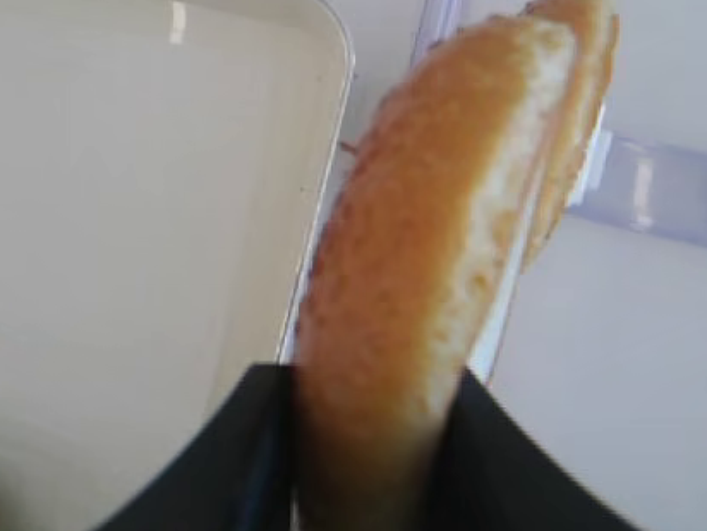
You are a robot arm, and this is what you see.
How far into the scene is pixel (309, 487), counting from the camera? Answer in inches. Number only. 4.4
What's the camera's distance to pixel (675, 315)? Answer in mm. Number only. 308
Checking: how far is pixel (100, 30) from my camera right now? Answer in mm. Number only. 337
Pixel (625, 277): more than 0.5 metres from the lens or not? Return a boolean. false
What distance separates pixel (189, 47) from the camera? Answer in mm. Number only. 332
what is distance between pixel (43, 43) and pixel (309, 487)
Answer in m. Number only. 0.283
